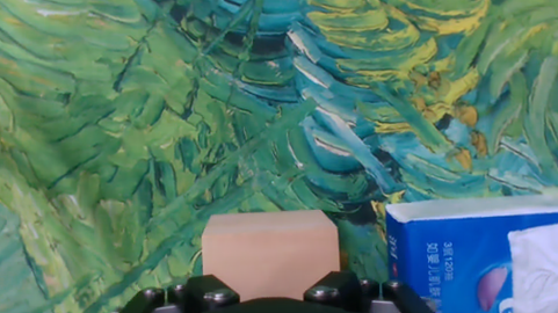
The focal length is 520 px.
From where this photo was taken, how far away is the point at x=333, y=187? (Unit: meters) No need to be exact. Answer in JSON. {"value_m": 0.29}
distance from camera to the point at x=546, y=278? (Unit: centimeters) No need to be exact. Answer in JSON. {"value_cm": 25}
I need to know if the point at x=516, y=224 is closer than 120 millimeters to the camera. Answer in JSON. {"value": false}
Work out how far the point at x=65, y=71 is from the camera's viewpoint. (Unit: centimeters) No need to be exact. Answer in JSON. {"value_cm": 28}
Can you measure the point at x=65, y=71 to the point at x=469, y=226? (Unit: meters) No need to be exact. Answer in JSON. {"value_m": 0.22}
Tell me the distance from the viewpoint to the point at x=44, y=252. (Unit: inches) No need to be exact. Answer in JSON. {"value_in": 11}
